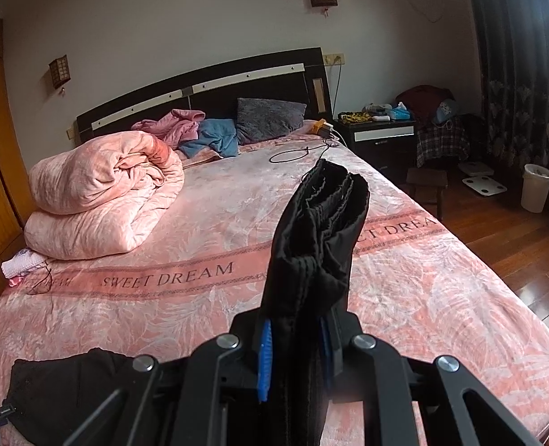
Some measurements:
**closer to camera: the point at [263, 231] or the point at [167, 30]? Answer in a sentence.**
Pretty sure it's the point at [263, 231].

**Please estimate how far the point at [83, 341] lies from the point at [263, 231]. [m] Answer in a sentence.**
It's about 0.57 meters.

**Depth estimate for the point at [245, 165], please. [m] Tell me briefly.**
Around 1.35 meters.

